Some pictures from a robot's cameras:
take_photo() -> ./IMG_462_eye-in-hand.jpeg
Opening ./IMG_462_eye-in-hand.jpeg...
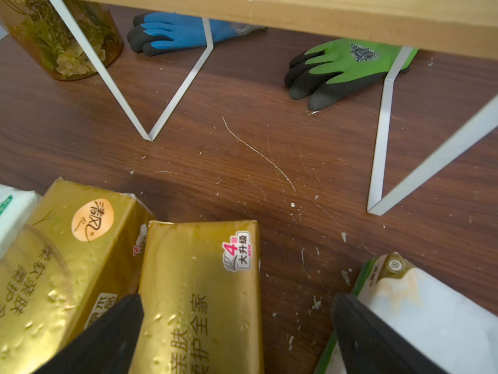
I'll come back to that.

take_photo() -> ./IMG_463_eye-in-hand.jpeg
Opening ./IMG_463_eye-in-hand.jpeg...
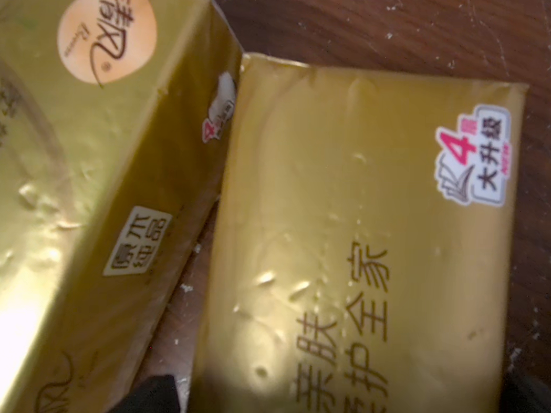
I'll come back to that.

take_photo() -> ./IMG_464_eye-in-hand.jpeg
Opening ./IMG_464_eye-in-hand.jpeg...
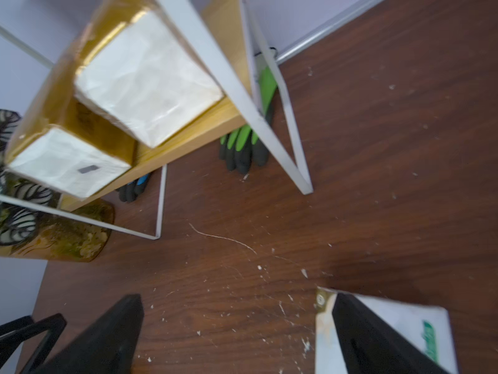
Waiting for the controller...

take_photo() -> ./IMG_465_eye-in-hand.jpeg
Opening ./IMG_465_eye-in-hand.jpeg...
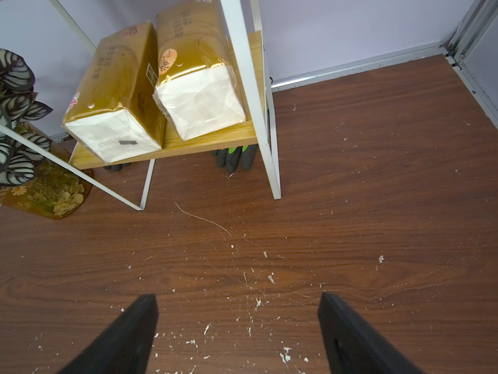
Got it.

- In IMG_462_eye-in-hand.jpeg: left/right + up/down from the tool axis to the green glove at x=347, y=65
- 6.3 inches right, then 3.9 inches up
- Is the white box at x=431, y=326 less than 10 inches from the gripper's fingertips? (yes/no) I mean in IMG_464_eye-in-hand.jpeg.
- Yes
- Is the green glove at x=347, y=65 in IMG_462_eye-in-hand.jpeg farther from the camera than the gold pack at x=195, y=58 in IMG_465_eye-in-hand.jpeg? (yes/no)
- Yes
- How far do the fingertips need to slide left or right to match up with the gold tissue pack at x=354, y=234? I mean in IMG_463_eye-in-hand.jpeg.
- 0.3 inches right
